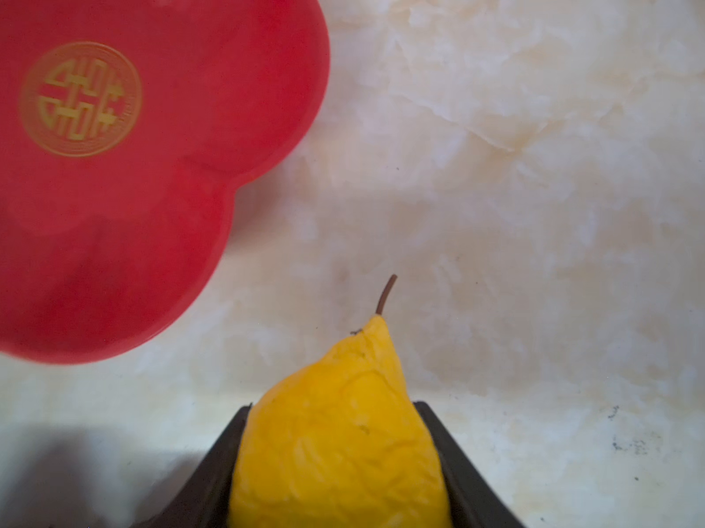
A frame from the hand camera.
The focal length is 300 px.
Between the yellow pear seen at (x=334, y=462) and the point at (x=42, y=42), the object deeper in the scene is the point at (x=42, y=42).
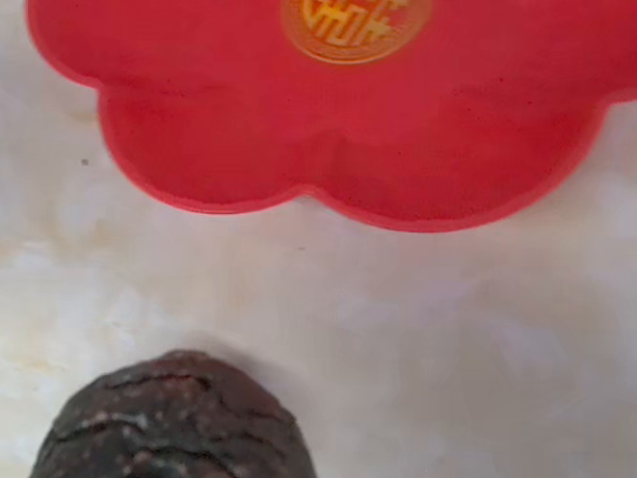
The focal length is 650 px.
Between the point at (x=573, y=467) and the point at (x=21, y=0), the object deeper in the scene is the point at (x=21, y=0).
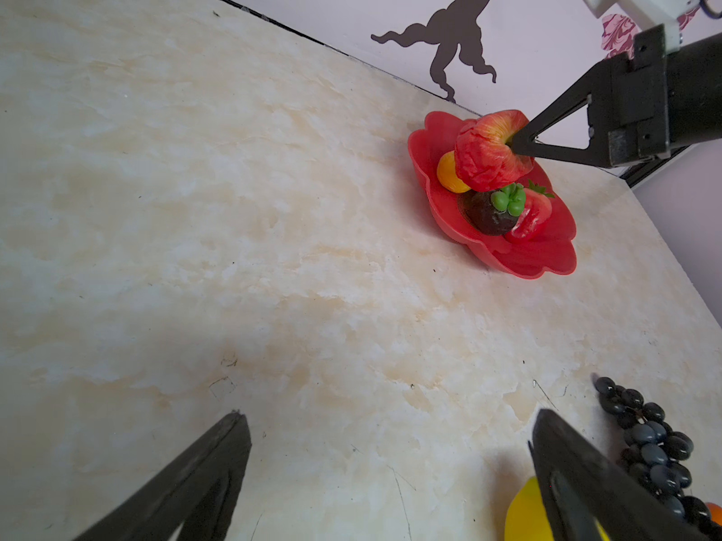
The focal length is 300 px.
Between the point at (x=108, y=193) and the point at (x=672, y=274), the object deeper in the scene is the point at (x=672, y=274).
